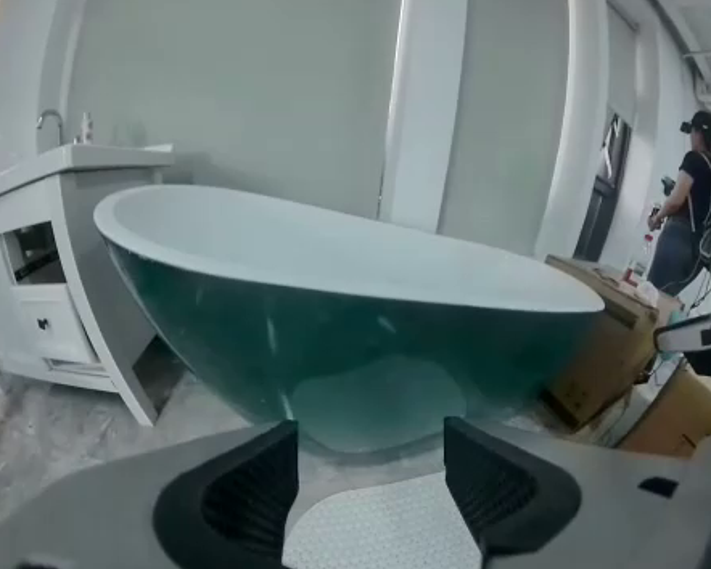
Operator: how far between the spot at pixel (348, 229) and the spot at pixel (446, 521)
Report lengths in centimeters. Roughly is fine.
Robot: 94
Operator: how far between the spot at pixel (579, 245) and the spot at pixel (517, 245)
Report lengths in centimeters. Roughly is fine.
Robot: 79
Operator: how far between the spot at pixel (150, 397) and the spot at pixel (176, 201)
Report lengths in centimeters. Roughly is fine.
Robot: 70
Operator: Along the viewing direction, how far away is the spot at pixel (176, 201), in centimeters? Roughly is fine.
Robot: 54
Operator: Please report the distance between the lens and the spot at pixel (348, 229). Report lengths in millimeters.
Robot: 861
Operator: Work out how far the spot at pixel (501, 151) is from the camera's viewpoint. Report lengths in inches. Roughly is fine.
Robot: 41
